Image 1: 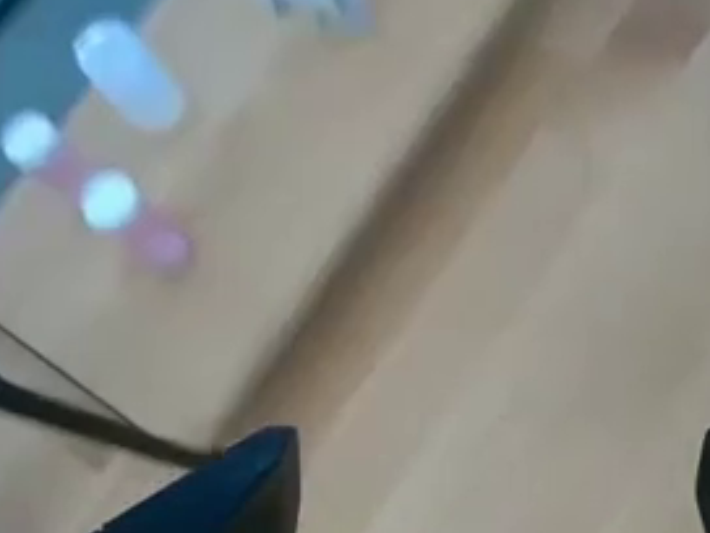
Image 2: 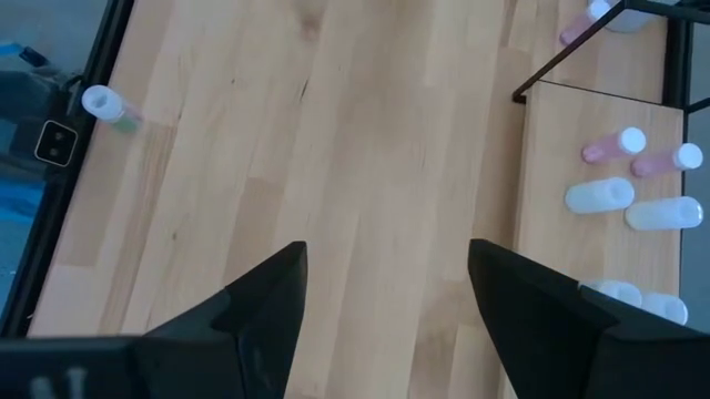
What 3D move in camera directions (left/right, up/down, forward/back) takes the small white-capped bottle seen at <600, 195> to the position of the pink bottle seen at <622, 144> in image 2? Right by 2.3 centimetres, up by 5.2 centimetres and back by 0.0 centimetres
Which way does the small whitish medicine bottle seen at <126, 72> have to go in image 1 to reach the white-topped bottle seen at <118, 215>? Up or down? Down
